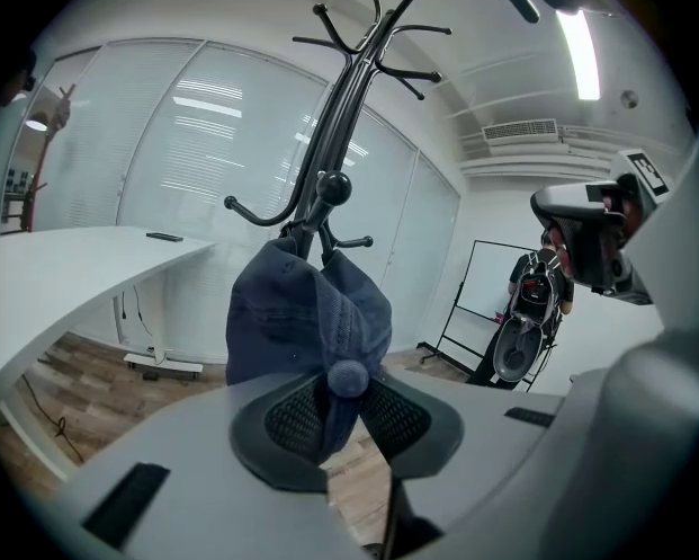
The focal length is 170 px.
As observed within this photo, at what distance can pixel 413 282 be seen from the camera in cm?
191.0

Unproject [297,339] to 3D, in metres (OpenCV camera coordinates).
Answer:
(-0.035, 0.040, 0.107)

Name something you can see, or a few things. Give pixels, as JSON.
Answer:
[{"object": "cap", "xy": [308, 319]}]

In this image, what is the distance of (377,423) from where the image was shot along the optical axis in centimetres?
7.9

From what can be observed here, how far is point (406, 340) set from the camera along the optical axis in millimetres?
2185

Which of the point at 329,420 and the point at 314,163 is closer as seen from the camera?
the point at 329,420

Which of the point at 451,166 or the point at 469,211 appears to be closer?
the point at 451,166

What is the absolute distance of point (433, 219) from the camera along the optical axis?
1.830 m

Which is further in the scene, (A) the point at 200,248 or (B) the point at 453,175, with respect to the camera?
(B) the point at 453,175

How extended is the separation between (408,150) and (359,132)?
1.905 feet

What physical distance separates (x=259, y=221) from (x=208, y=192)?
100.1 cm

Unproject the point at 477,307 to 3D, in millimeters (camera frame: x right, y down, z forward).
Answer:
(1510, 316, 1713)

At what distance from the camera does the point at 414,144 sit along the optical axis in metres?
1.410

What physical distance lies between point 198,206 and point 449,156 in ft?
8.647

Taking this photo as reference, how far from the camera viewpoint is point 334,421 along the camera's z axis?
84 mm

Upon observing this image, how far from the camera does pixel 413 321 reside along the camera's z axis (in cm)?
213.7

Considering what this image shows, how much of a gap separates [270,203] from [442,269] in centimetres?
219.1

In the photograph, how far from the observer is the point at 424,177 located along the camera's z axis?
160.2 centimetres
